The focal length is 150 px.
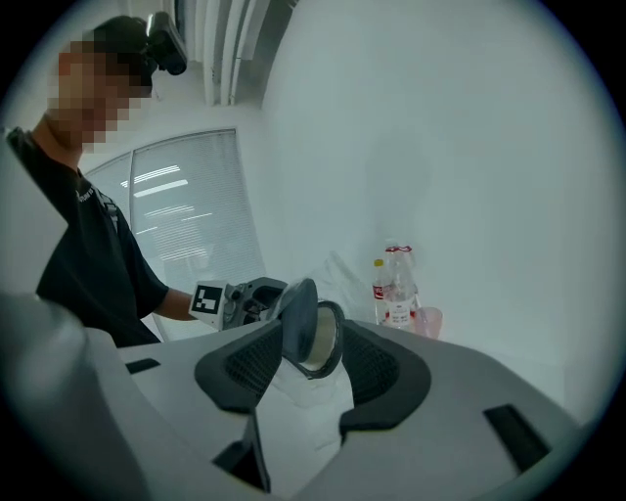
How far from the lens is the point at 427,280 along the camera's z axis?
331 mm

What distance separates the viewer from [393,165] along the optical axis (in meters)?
0.34

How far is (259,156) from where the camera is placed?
1296mm

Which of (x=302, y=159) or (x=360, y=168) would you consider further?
(x=302, y=159)

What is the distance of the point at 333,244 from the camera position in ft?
2.16

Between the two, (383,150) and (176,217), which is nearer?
(383,150)

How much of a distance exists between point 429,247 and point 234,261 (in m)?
1.36

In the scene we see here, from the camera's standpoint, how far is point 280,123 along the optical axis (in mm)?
868

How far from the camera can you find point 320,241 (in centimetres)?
75.4

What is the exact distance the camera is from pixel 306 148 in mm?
664

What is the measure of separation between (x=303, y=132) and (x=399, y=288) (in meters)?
0.81

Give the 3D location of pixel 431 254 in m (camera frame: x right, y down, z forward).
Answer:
(0.302, 0.018, 0.311)

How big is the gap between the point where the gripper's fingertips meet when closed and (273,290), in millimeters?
192

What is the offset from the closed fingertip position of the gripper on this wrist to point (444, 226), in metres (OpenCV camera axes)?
(0.312, -0.102, 0.163)

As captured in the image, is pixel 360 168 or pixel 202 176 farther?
pixel 202 176

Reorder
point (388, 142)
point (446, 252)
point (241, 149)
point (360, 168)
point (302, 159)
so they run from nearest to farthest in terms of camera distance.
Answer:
point (446, 252)
point (388, 142)
point (360, 168)
point (302, 159)
point (241, 149)

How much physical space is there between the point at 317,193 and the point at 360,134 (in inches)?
12.98

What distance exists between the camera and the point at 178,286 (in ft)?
3.36

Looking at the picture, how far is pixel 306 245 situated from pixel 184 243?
108.6cm

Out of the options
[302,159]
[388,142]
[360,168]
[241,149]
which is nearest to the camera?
[388,142]

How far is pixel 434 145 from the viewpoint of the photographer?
230mm

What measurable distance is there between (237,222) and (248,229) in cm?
12.4

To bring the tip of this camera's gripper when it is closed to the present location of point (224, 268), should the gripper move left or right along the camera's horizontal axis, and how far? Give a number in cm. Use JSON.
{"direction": "left", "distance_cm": 76.4}

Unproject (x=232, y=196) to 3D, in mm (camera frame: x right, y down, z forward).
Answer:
(-728, -478, 1234)

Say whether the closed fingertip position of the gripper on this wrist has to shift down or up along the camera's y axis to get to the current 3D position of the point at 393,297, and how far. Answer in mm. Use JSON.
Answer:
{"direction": "down", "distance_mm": 91}

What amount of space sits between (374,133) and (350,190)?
20.1 centimetres

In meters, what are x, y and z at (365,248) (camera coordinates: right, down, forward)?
(0.191, 0.001, 0.503)
